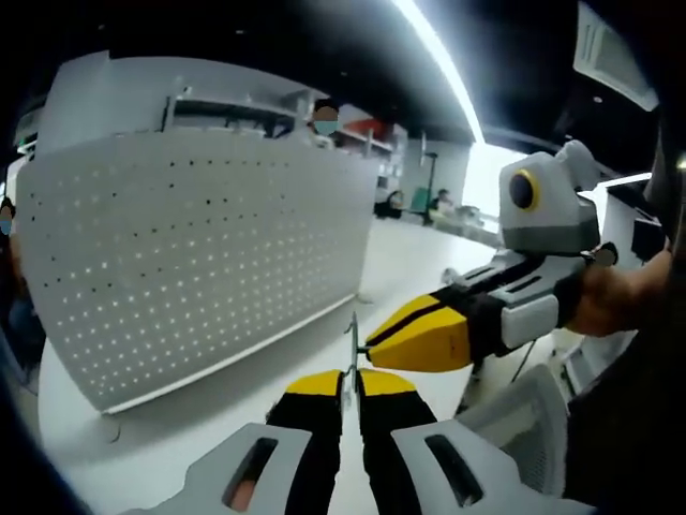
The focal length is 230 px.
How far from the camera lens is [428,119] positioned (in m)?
3.787

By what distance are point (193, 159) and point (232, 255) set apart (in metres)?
0.151

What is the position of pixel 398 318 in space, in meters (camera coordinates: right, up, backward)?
(0.028, -0.030, -0.118)

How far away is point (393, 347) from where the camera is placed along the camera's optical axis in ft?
0.318

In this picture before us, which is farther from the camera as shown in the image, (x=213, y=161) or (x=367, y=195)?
(x=367, y=195)

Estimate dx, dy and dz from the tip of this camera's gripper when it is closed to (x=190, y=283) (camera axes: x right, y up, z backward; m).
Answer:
(-0.212, 0.021, -0.136)

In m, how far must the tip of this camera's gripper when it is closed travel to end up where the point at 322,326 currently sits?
0.394

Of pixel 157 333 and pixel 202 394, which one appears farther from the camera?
pixel 202 394

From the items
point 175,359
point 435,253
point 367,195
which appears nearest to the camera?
point 175,359

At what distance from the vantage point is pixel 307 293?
479mm

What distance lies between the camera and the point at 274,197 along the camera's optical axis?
1.108ft

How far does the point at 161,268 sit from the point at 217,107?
7.922 ft

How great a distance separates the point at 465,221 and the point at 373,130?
245.1 centimetres

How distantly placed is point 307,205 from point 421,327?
0.346m

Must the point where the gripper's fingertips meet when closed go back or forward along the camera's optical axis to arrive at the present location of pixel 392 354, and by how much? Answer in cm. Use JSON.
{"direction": "back", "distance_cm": 2.7}

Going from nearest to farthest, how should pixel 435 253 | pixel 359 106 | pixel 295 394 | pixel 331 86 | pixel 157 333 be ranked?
pixel 295 394
pixel 157 333
pixel 435 253
pixel 331 86
pixel 359 106

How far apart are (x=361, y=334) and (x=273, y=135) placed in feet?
10.005

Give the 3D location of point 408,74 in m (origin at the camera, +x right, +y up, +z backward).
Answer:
(0.931, 2.776, -2.423)

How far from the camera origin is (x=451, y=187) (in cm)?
450.5

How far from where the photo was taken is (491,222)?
4079 mm

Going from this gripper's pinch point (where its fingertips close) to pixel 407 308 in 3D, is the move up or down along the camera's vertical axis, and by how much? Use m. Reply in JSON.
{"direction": "up", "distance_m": 0.025}

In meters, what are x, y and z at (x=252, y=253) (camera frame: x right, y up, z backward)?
(-0.146, 0.013, -0.336)

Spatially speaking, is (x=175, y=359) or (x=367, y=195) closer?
(x=175, y=359)

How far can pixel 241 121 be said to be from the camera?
221.7cm

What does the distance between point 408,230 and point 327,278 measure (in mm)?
1333

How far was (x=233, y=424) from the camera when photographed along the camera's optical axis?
0.781ft

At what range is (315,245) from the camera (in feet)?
1.487
